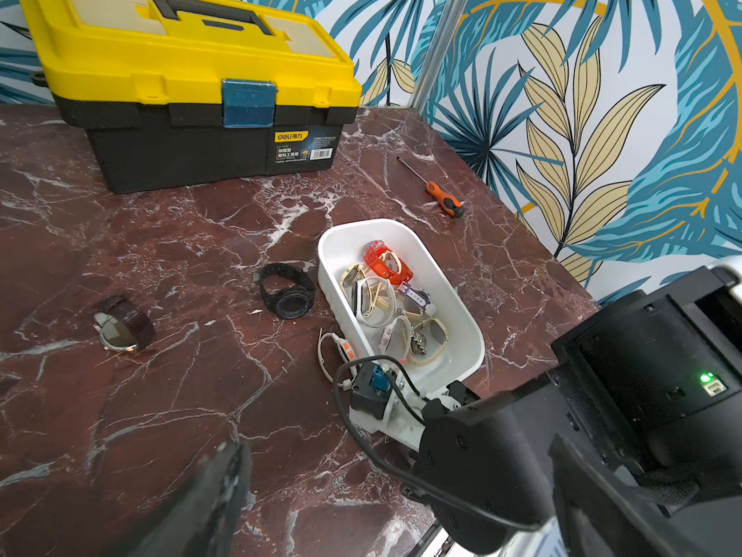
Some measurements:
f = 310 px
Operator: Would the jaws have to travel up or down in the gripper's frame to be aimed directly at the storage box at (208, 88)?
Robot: Up.
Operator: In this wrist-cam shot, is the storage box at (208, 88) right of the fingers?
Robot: Nope.
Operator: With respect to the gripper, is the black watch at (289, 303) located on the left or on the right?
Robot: Left.
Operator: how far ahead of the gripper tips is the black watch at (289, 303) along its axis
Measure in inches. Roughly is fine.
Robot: 10 inches.
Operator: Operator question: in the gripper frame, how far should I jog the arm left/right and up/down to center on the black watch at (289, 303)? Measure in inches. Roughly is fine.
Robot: 5 inches left and 4 inches down.
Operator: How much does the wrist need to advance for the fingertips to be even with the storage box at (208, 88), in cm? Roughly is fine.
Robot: 35 centimetres.
